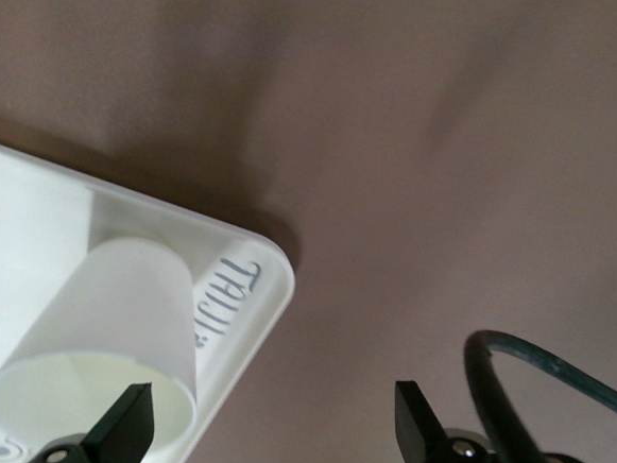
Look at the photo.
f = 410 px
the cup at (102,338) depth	14.2 cm
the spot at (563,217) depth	23.8 cm
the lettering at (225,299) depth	24.1 cm
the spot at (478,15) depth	17.0 cm
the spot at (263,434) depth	33.6 cm
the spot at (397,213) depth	22.4 cm
